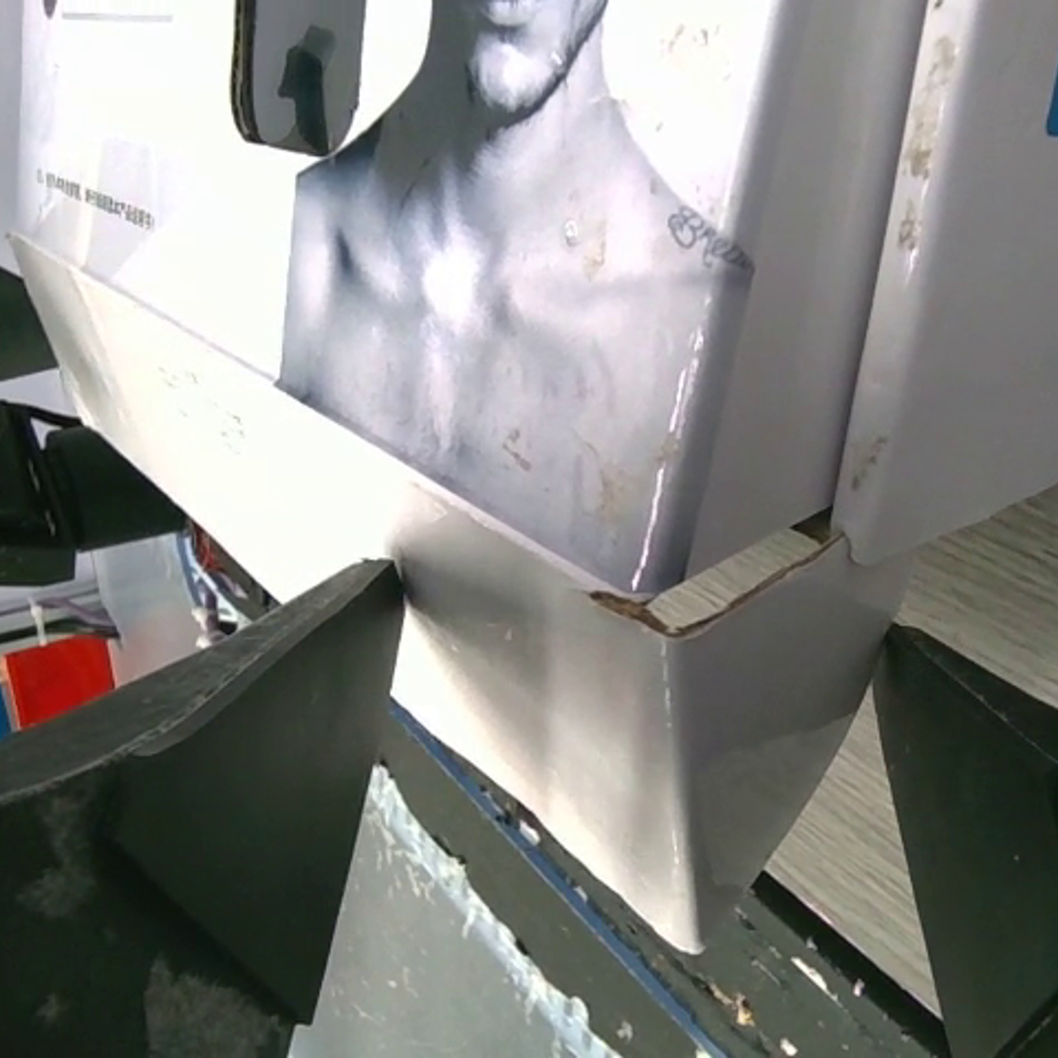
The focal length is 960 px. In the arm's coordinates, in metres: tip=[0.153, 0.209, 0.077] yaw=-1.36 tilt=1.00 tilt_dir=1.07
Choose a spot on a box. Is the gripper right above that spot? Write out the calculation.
Box: pixel (653, 607)
Spot straight below the gripper: (622, 640)
Gap right in the picture ≈ 0.033 m
Gap up in the picture ≈ 0.022 m
Picture right, in the arm's axes = (cos(yaw), sin(yaw)) = (cos(-1.36), sin(-1.36)) = (0.209, -0.978)
Picture up, in the arm's axes = (-sin(yaw), cos(yaw)) = (0.978, 0.209)
Move = gap right · picture right + gap up · picture up = 0.033 · (0.209, -0.978) + 0.022 · (0.978, 0.209) = (0.028, -0.028) m
Goal = tip + move = (0.153, 0.209) + (0.028, -0.028) = (0.181, 0.181) m
Length of the move = √(0.028² + (-0.028)²) = 0.040 m
Lined up (within 0.02 m)? 0.040 ≥ 0.02, so no
